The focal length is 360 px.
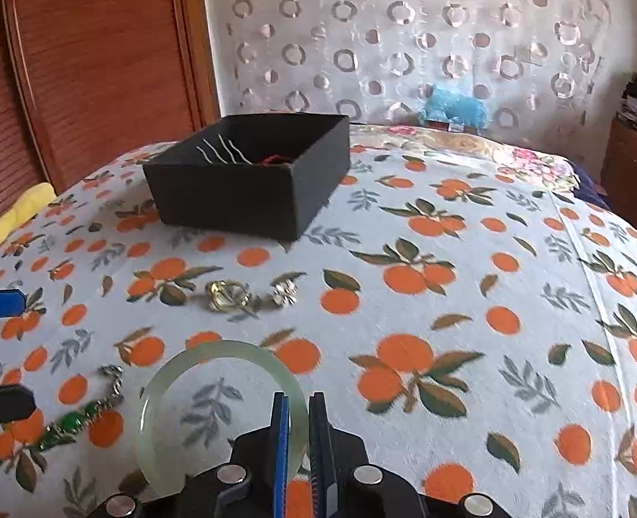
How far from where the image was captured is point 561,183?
1.023 meters

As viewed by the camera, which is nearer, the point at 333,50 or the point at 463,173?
the point at 463,173

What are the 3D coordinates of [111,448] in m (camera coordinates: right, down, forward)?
(-0.095, 0.083, 0.125)

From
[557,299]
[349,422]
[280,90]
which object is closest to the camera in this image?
[349,422]

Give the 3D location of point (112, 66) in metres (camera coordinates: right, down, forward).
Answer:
(-0.625, -0.644, 0.870)

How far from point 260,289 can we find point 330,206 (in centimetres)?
10.4

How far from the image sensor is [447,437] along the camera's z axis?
0.416ft

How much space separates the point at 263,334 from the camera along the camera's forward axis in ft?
0.582

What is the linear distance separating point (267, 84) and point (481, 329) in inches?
89.76

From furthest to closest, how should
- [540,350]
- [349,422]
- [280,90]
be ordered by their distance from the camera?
[280,90] > [540,350] > [349,422]

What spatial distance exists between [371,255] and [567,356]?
0.135m

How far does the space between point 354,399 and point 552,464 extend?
9.7 centimetres

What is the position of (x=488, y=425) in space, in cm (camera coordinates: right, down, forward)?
(7.5, 6.8, 12.9)

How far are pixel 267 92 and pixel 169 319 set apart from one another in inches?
88.40

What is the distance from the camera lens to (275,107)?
217.4 cm

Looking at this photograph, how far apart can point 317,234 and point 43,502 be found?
232 millimetres

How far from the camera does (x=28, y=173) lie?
0.709 metres

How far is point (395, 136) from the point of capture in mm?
1299

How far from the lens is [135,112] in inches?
40.28

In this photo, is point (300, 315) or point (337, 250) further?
point (337, 250)

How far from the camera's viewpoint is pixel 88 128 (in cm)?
85.2

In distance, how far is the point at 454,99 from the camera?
177.8cm
